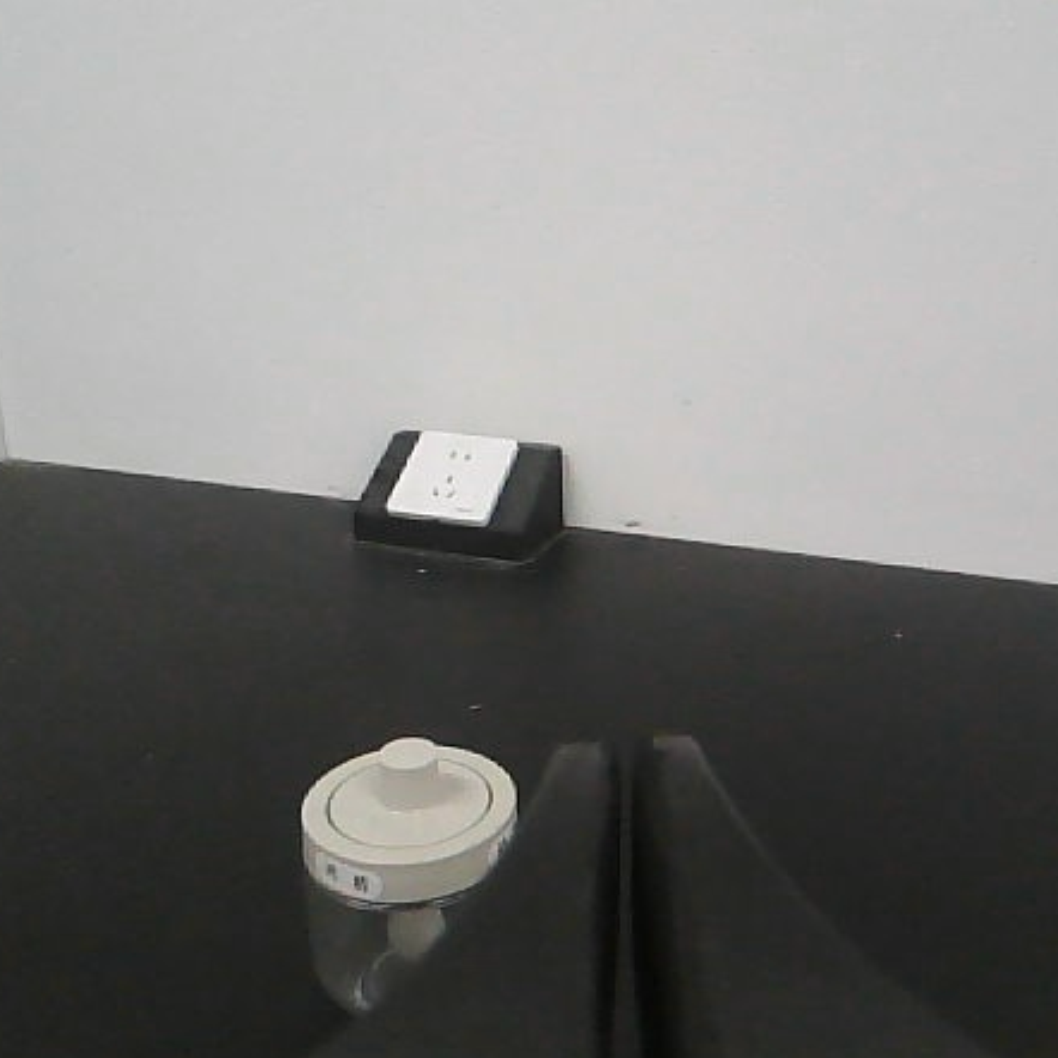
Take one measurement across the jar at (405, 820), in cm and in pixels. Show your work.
Real size ≈ 9.1 cm
Opposite edges: (311, 947), (459, 750)
Size in pixels = √((459 − 311)² + (947 − 750)²) = 246 px
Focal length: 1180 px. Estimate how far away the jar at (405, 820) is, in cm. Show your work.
Distance from the camera = focal length × real size ÷ size in pixels = 1180 × 9.1 ÷ 246 = 43.7 cm
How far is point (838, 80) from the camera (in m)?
0.796
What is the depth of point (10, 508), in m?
1.009
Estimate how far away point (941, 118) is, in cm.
78.5
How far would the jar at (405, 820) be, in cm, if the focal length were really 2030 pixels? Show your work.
Distance from the camera = focal length × real size ÷ size in pixels = 2030 × 9.1 ÷ 246 = 75.1 cm
